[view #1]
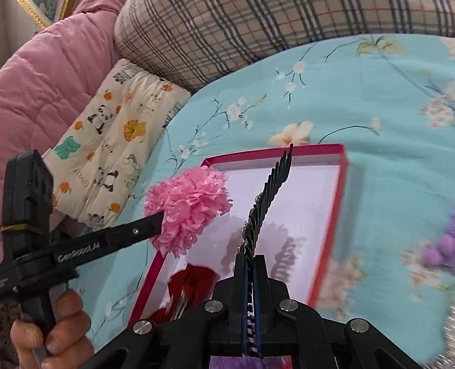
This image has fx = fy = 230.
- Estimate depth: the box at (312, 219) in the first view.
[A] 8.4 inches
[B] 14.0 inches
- [A]
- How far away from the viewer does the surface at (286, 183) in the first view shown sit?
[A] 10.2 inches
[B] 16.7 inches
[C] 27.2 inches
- [A]
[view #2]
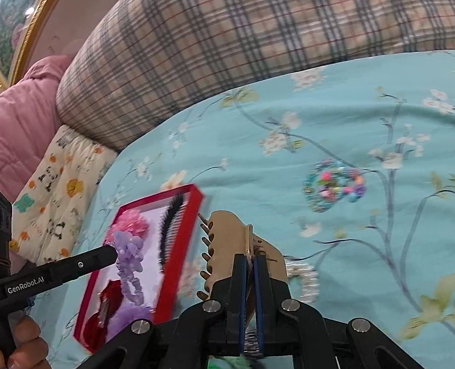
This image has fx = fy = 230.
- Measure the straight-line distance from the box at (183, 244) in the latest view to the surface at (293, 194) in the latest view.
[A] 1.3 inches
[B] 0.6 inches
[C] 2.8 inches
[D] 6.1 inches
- [D]
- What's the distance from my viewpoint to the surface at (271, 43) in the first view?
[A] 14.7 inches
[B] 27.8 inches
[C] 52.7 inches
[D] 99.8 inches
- [A]
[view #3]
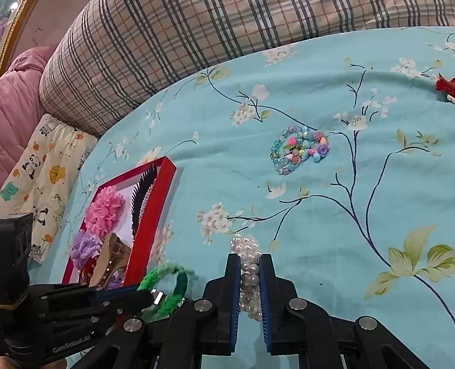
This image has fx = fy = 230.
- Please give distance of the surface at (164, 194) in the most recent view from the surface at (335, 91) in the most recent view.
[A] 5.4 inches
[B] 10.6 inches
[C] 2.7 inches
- [B]
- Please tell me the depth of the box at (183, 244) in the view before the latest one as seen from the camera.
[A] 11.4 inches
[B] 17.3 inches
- [A]
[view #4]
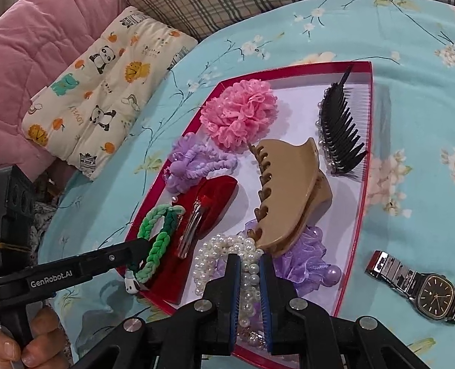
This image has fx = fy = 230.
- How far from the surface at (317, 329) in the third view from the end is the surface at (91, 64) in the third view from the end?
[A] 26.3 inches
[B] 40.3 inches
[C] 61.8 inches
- [A]
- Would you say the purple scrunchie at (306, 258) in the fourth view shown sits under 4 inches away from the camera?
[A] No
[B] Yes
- [A]
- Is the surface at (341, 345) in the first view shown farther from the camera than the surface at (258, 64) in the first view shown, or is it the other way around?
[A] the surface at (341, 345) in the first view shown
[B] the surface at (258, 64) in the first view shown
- [B]
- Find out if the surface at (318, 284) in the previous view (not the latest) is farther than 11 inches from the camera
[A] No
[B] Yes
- [A]
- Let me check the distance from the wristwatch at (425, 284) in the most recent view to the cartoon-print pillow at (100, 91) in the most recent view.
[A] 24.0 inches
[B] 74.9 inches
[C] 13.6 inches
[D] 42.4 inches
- [A]
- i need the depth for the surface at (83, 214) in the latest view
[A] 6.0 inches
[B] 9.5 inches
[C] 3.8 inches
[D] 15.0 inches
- [D]
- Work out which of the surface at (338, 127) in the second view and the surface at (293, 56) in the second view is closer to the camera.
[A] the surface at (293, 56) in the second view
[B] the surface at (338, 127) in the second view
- [B]
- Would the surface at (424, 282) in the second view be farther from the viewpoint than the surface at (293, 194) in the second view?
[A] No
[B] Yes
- [A]
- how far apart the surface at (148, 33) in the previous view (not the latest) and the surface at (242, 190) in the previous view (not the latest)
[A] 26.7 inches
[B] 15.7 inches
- [B]
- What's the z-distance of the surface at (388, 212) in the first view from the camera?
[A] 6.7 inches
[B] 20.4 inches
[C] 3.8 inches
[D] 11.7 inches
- [A]
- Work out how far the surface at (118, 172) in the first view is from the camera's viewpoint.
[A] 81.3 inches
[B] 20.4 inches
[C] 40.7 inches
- [B]
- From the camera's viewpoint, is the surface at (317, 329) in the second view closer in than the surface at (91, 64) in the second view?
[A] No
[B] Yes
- [B]
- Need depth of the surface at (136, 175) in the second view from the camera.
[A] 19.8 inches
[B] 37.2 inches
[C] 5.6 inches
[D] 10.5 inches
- [A]
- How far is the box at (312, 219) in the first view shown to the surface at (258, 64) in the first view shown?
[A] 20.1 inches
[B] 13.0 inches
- [B]
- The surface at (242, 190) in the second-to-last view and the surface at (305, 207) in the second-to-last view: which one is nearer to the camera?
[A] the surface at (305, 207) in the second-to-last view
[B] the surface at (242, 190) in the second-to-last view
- [A]
